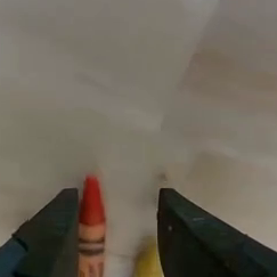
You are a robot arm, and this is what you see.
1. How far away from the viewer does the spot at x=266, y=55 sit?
10.1 centimetres
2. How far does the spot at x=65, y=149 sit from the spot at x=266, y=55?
6.0 centimetres
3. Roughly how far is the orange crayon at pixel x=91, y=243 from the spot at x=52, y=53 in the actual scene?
5.8 centimetres
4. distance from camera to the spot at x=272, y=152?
11.2 centimetres
